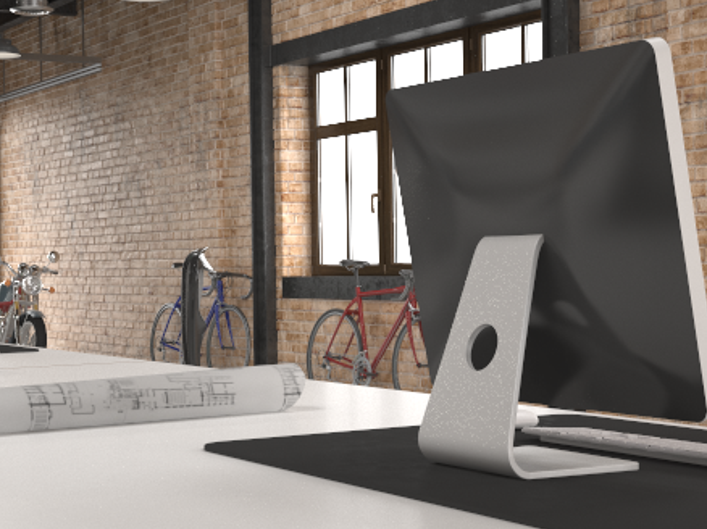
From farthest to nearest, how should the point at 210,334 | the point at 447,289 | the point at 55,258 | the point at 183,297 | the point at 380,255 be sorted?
1. the point at 55,258
2. the point at 210,334
3. the point at 380,255
4. the point at 183,297
5. the point at 447,289

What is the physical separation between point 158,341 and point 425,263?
36.8 feet

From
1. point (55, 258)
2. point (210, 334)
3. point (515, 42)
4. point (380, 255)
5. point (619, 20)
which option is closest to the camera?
point (619, 20)

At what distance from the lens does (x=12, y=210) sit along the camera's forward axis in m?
16.0

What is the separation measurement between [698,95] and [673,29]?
0.40m

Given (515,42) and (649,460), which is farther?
(515,42)

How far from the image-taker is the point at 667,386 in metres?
1.62

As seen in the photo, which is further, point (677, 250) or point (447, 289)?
point (447, 289)

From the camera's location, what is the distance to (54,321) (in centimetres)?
1503

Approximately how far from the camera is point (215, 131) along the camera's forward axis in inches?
468

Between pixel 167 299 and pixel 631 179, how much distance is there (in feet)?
37.3

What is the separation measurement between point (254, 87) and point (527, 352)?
9.73 metres

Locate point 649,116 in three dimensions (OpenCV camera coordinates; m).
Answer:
(0.31, -0.16, 1.57)

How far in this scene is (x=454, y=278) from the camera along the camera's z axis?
1.87m

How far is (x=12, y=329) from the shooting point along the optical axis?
43.0 feet

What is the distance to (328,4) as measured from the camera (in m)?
10.5

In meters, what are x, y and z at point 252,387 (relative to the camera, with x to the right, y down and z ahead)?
(-0.17, 0.21, 2.41)

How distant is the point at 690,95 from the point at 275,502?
6493mm

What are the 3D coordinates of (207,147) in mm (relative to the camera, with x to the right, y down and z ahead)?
(-1232, -988, 12006)

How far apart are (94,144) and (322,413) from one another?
12.0 meters

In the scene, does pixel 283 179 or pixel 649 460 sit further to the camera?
pixel 283 179

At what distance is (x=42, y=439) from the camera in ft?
6.83

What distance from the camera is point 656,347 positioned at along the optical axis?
162cm
